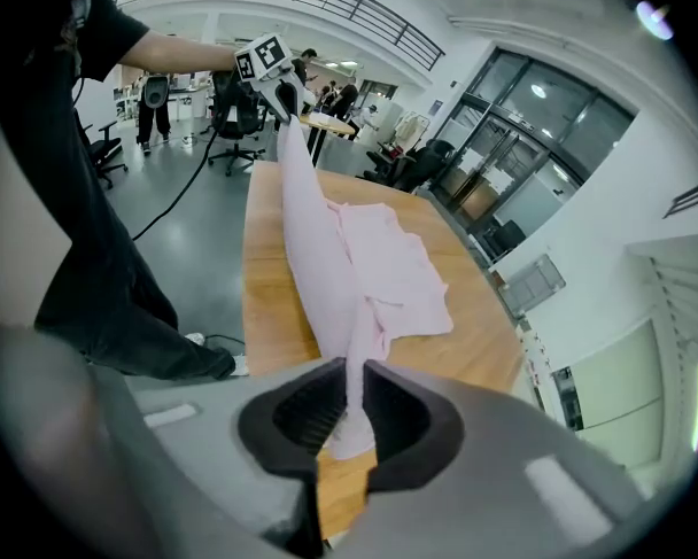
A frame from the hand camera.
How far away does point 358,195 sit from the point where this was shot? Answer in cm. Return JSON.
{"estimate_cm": 65.3}
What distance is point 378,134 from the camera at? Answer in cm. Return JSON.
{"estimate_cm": 454.4}
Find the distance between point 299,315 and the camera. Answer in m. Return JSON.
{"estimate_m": 0.306}
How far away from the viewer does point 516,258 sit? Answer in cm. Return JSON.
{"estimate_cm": 237.4}
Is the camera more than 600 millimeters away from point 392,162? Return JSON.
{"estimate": true}
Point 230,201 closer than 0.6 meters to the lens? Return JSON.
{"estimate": false}
